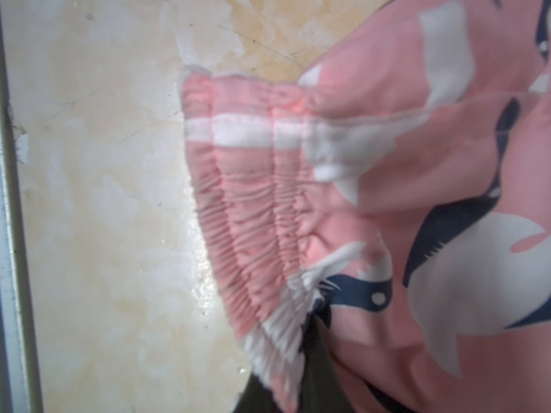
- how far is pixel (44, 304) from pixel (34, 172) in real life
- Around 6.4 cm
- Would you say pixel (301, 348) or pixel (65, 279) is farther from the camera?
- Pixel (65, 279)
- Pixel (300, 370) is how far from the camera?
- Around 6.8 cm
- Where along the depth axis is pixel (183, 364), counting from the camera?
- Around 12.4 cm
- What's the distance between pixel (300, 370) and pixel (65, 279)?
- Around 13.0 cm
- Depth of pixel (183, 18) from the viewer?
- Around 11.8 cm
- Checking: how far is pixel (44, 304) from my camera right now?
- Around 12.8 cm
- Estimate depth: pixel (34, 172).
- Around 12.6 cm
